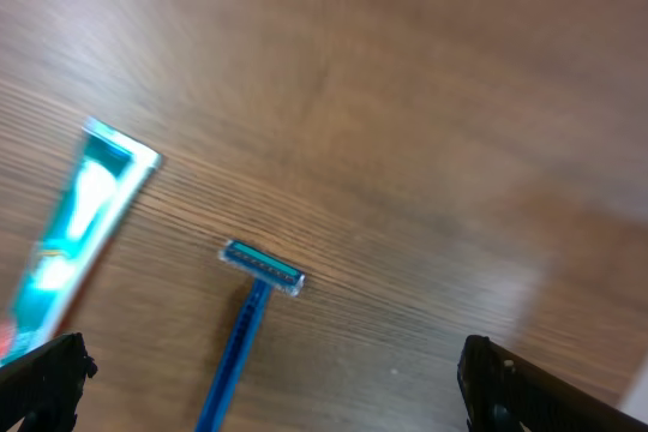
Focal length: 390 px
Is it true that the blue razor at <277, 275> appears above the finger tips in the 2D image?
yes
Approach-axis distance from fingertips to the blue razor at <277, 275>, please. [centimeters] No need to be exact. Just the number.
9
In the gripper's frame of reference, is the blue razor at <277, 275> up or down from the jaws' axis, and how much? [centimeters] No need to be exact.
4 down
